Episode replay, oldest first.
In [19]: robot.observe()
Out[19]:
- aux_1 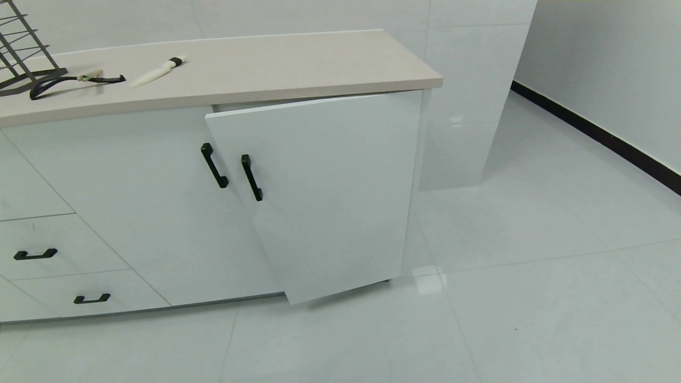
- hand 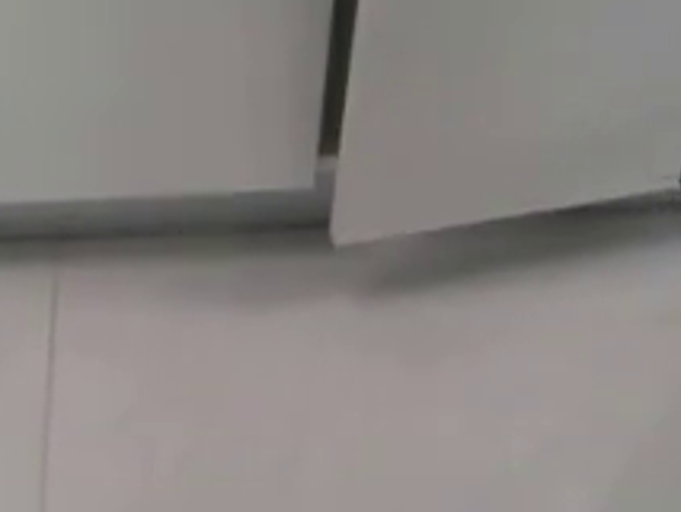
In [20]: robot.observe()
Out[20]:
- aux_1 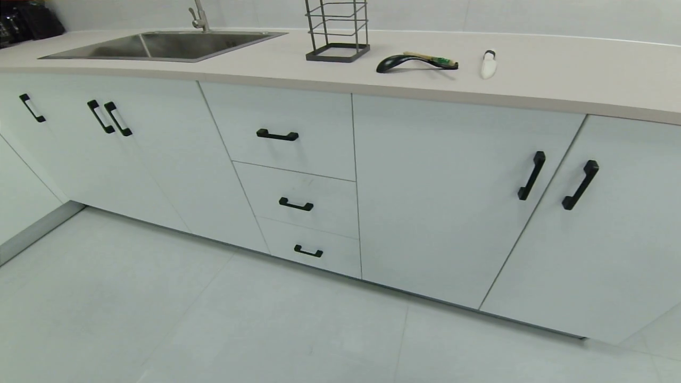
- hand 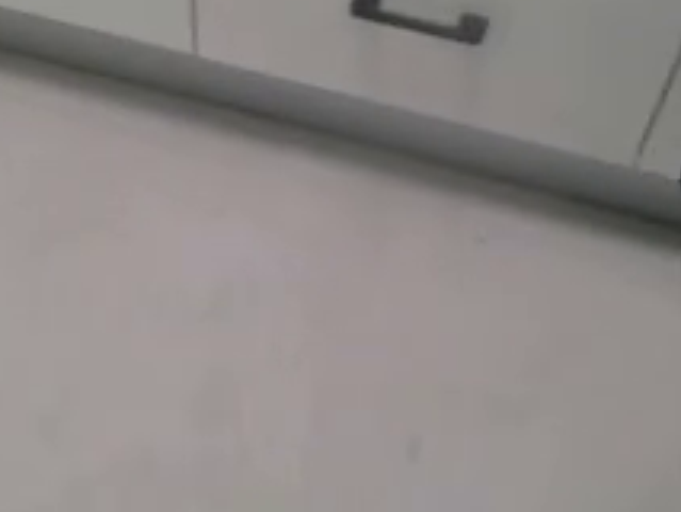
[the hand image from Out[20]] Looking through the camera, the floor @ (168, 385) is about 83.7 centimeters away.
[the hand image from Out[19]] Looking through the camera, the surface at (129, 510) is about 77.5 centimeters away.
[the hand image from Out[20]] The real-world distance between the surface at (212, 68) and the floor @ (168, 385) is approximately 30.5 centimeters.
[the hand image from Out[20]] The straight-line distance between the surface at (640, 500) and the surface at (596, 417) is 7.1 centimeters.
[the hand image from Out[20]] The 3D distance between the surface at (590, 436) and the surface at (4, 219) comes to 51.7 centimeters.
